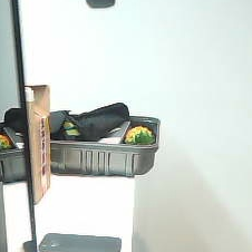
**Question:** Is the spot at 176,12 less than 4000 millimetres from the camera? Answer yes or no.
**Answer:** Yes.

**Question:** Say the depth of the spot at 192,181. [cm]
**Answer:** Roughly 226.5 centimetres from the viewpoint.

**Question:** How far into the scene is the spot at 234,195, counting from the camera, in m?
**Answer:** 2.278 metres.

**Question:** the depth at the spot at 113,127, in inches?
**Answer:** Approximately 73.3 inches.

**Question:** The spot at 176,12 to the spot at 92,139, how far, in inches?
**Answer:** I'd say 27.4 inches.

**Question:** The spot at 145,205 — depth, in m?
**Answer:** It's 2.301 metres away.

